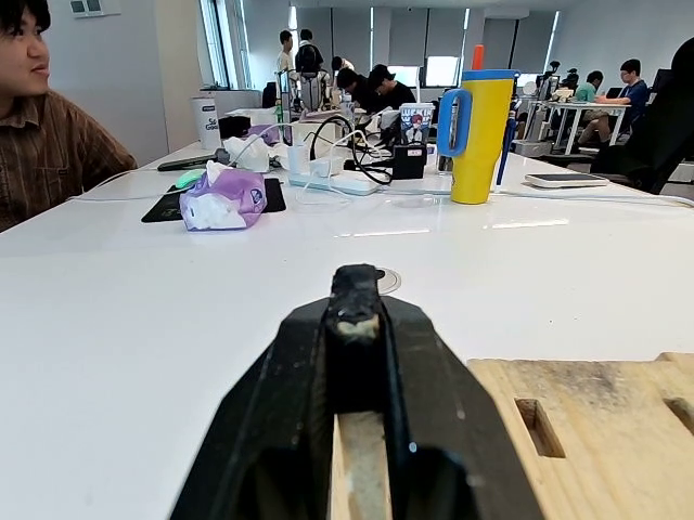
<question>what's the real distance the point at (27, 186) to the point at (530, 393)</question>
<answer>967 millimeters</answer>
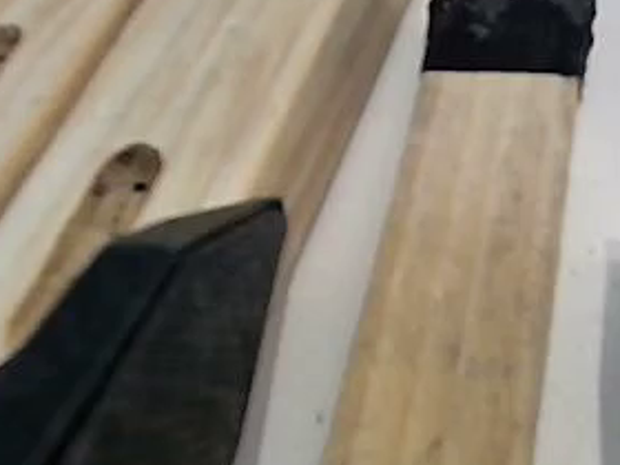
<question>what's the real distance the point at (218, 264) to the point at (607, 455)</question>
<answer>56 millimeters</answer>
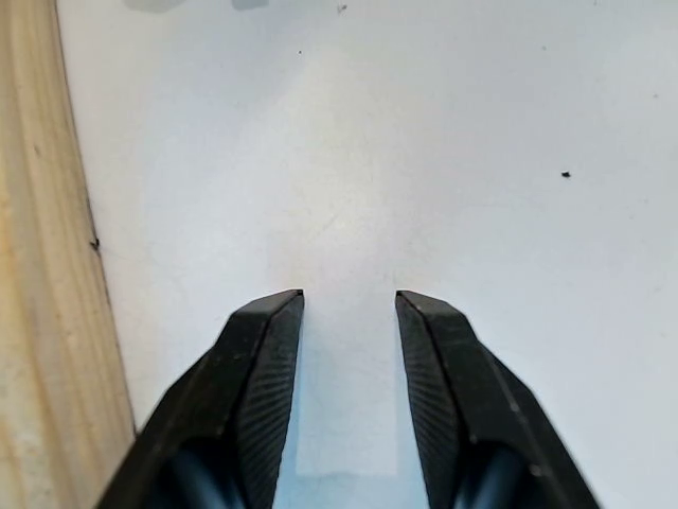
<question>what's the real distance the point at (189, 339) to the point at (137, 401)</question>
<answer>25 millimeters</answer>
